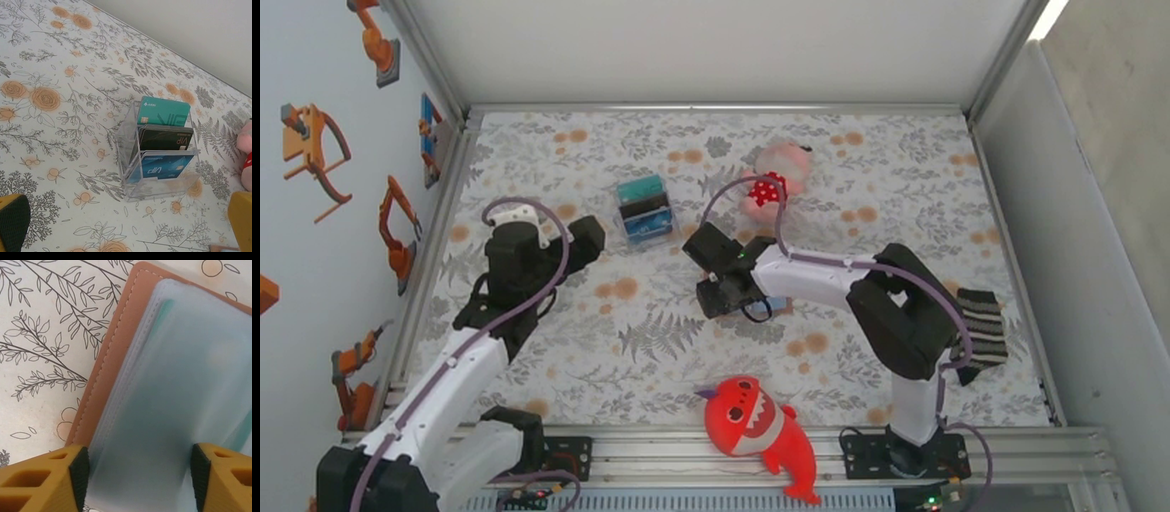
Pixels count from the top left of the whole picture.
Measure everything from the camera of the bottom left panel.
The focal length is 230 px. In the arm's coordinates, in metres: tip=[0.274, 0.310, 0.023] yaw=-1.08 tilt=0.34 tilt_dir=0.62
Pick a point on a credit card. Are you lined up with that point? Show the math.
Credit card: pixel (163, 309)
Spot straight below the gripper: (140, 450)
Offset right in the picture ≈ 0.010 m
Offset up in the picture ≈ 0.058 m
Picture right, in the arm's axes = (cos(yaw), sin(yaw)) = (cos(-1.08), sin(-1.08)) = (0.471, -0.882)
Picture up, in the arm's axes = (-sin(yaw), cos(yaw)) = (0.882, 0.471)
Move = offset right * picture right + offset up * picture up = 0.010 * (0.471, -0.882) + 0.058 * (0.882, 0.471) = (0.056, 0.018) m
Goal = tip + move = (0.274, 0.310) + (0.056, 0.018) = (0.330, 0.328) m
Length of the move = sqrt(0.056^2 + 0.018^2) = 0.059 m
Lined up (within 0.02 m)? 0.059 >= 0.02, so no
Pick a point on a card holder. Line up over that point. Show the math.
Card holder: pixel (118, 351)
Spot straight below the gripper: (140, 450)
Offset right in the picture ≈ -0.009 m
Offset up in the picture ≈ 0.042 m
Picture right, in the arm's axes = (cos(yaw), sin(yaw)) = (cos(-1.08), sin(-1.08)) = (0.471, -0.882)
Picture up, in the arm's axes = (-sin(yaw), cos(yaw)) = (0.882, 0.471)
Move = offset right * picture right + offset up * picture up = -0.009 * (0.471, -0.882) + 0.042 * (0.882, 0.471) = (0.033, 0.028) m
Goal = tip + move = (0.274, 0.310) + (0.033, 0.028) = (0.307, 0.338) m
Length of the move = sqrt(0.033^2 + 0.028^2) = 0.043 m
Lined up already (within 0.02 m)? 0.043 >= 0.02, so no
